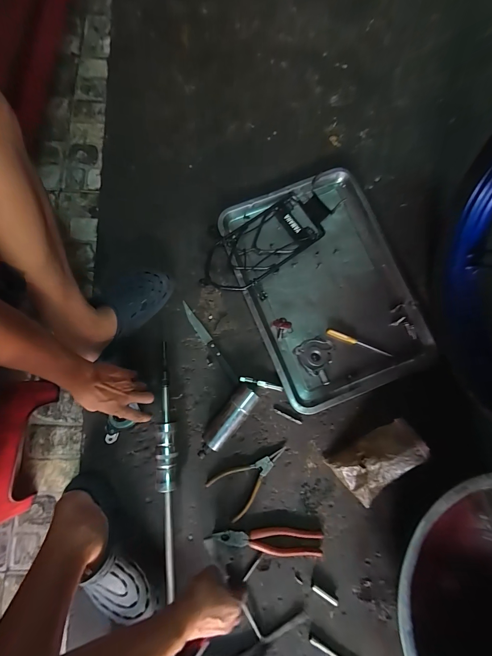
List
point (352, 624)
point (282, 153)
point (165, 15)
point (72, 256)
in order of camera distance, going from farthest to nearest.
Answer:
point (165, 15) > point (282, 153) > point (72, 256) > point (352, 624)

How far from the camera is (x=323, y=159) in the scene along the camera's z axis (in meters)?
0.713

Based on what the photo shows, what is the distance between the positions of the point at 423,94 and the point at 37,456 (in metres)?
1.233

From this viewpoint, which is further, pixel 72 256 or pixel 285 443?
pixel 72 256

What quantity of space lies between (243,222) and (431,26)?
2.509ft

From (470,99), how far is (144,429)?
1115 mm

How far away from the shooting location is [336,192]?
679mm

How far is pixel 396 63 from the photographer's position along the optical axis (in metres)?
0.760

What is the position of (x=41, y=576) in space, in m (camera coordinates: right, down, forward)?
(-0.281, 0.342, 0.392)

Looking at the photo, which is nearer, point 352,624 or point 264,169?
point 352,624

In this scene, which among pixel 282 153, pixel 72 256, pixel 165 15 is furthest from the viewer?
pixel 165 15

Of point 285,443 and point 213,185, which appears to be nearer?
point 285,443

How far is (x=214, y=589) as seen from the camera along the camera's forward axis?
43.7 cm

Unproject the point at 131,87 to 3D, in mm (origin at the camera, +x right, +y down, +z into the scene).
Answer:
(-319, -671, 794)

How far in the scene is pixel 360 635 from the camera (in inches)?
20.43

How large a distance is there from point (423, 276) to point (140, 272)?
62.6 centimetres

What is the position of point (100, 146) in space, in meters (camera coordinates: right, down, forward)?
(-0.370, -0.462, 0.726)

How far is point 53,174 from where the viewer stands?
0.708 m

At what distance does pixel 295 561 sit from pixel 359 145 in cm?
94.0

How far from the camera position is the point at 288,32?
29.51 inches

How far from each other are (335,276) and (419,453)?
382mm

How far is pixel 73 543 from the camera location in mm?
431

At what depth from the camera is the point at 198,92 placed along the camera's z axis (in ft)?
2.510
